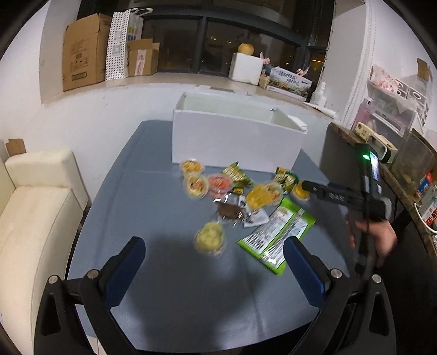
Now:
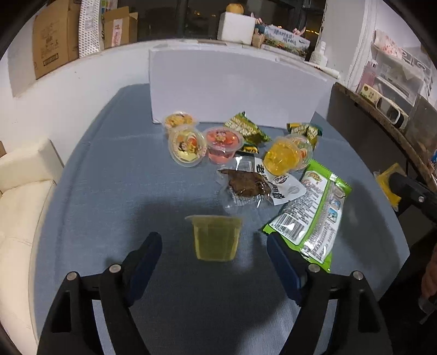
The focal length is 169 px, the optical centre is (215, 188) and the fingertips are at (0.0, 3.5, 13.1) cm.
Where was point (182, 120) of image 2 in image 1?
[193, 167]
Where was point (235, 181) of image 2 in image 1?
[221, 209]
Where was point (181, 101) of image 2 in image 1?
[194, 150]
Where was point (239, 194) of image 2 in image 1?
[222, 217]
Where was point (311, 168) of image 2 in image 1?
[282, 204]
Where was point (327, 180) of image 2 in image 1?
[293, 214]
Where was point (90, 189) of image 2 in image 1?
[124, 209]
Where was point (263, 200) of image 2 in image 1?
[238, 222]
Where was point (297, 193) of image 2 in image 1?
[262, 221]
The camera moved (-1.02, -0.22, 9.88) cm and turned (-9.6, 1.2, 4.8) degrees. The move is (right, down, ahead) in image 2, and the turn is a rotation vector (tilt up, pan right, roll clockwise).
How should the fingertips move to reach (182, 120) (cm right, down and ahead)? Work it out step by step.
Same point in image 1: (193, 167)
Lens distortion: too large to triangulate
Depth ≈ 19.6 cm
Right of the camera ≈ -4.1 cm
Down from the camera ≈ -8.5 cm
Offset = (right, down, depth) - fingertips = (-4.1, -8.5, 19.6) - (0.0, 3.5, 13.1) = (-4.1, -12.0, 6.5) cm
Between the fingers? no
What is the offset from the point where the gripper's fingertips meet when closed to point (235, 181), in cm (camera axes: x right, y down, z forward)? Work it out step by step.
Same point in image 1: (221, 209)
Lens distortion: too large to triangulate
Depth ≈ 16.2 cm
Right of the camera = (x - centre x) × depth / focal length = (235 - 215) × 16.2 / 169 = 1.9 cm
Down from the camera = (y - centre y) × depth / focal length = (181 - 188) × 16.2 / 169 = -0.7 cm
Offset = (right, down, depth) - fingertips = (1.9, -0.7, 16.2) - (0.0, 3.5, 13.1) = (1.9, -4.2, 3.1) cm
Between the fingers? no
